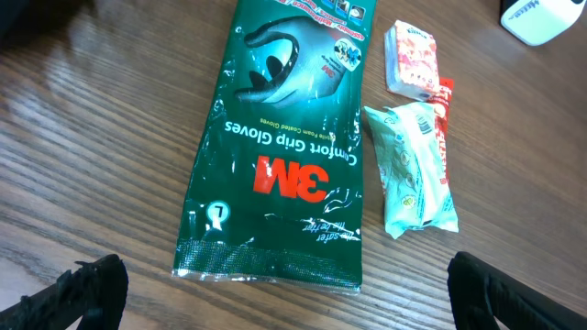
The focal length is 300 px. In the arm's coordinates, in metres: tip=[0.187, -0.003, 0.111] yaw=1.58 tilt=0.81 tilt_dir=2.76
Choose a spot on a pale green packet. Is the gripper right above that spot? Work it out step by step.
Pale green packet: at (418, 200)
Spot straight below the gripper: (226, 258)
Gap right in the picture ≈ 0.148 m
Gap up in the picture ≈ 0.048 m
Picture right, in the arm's axes = (cos(yaw), sin(yaw)) = (cos(1.58), sin(1.58)) = (-0.009, 1.000)
Picture up, in the arm's axes = (-sin(yaw), cos(yaw)) = (-1.000, -0.009)
Move = gap right * picture right + gap up * picture up = 0.148 * (-0.009, 1.000) + 0.048 * (-1.000, -0.009) = (-0.049, 0.148) m
New position = tip + move = (0.187, -0.003) + (-0.049, 0.148) = (0.138, 0.145) m
Length of the move = sqrt((-0.049)^2 + 0.148^2) = 0.156 m
Lined up (within 0.02 m)? 0.156 >= 0.02, so no
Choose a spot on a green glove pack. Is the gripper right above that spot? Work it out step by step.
Green glove pack: at (270, 228)
Spot straight below the gripper: (226, 258)
Gap right in the picture ≈ 0.029 m
Gap up in the picture ≈ 0.022 m
Picture right, in the arm's axes = (cos(yaw), sin(yaw)) = (cos(1.58), sin(1.58)) = (-0.009, 1.000)
Picture up, in the arm's axes = (-sin(yaw), cos(yaw)) = (-1.000, -0.009)
Move = gap right * picture right + gap up * picture up = 0.029 * (-0.009, 1.000) + 0.022 * (-1.000, -0.009) = (-0.022, 0.029) m
New position = tip + move = (0.187, -0.003) + (-0.022, 0.029) = (0.165, 0.026) m
Length of the move = sqrt((-0.022)^2 + 0.029^2) = 0.036 m
Lined up (within 0.02 m)? 0.036 >= 0.02, so no
